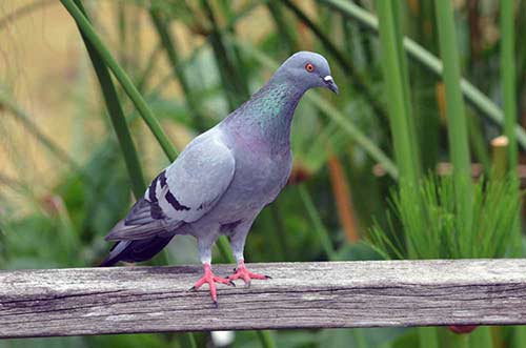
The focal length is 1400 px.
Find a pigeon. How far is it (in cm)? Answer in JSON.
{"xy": [223, 176], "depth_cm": 139.2}
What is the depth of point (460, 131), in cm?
154.1
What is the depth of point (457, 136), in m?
1.541
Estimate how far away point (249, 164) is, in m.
1.396
